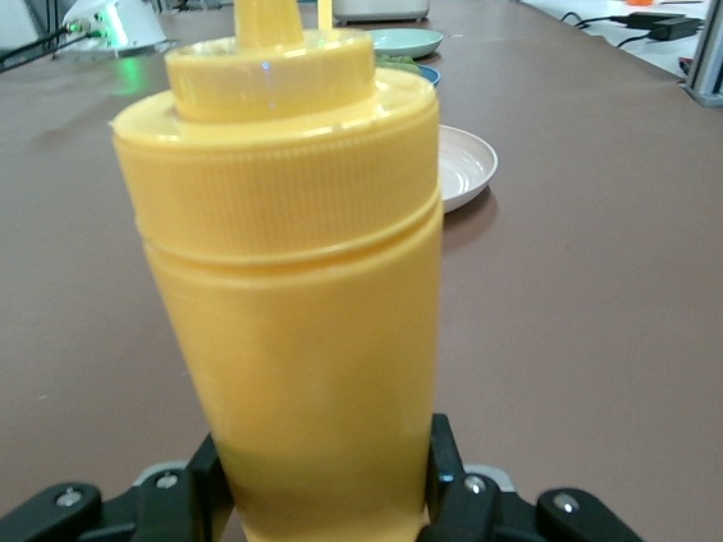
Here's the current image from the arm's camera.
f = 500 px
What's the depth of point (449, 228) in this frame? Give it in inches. Around 14.6 inches
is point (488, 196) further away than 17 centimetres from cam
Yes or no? Yes
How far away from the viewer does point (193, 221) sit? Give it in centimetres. Around 6.8 centimetres
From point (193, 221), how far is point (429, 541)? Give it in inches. Around 2.7 inches
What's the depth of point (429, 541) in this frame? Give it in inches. Around 3.5 inches
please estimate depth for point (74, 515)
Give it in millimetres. Around 104 millimetres
